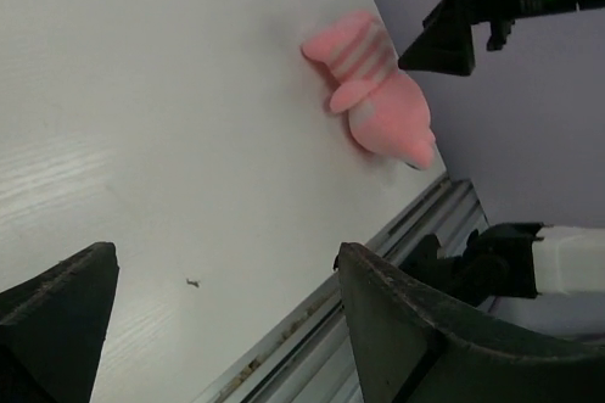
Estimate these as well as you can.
In the gripper's forward direction, the gap from the tips to the pink striped stuffed toy @ (386, 106) measures 32.2 cm.
Laterally, the pink striped stuffed toy @ (386, 106) lies away from the gripper tips by 16.0 cm to the right.
